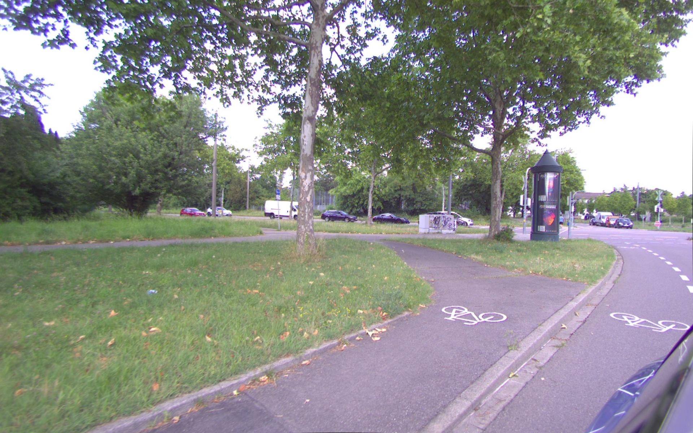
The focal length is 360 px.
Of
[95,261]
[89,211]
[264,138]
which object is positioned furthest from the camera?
[264,138]

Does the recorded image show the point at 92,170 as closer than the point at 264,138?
Yes

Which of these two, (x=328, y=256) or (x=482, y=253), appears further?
(x=482, y=253)

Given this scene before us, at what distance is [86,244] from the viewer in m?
10.5

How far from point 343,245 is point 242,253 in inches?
219

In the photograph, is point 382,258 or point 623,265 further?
point 623,265

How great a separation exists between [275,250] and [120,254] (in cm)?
398

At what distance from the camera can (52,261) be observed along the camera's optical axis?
779 centimetres

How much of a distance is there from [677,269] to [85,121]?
2776 centimetres

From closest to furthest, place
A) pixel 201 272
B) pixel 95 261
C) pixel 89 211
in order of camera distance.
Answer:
pixel 201 272
pixel 95 261
pixel 89 211

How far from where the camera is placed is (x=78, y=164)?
1983cm

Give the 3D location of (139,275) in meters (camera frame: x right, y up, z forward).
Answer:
(-3.60, -1.08, 6.37)

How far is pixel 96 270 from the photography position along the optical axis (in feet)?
22.0

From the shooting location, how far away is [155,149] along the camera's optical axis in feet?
70.5

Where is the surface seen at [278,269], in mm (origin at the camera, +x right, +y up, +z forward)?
(-1276, -1109, 7226)

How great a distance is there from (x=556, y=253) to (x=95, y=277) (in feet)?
42.1

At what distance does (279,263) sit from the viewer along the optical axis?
25.6ft

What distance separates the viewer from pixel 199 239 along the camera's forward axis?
12884 millimetres

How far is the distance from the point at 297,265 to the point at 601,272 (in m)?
6.82

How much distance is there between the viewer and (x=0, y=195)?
15.8 meters

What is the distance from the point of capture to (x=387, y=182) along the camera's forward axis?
2382 inches

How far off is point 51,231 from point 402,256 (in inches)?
478

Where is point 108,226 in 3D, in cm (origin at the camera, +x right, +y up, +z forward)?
(-897, -53, 1379)
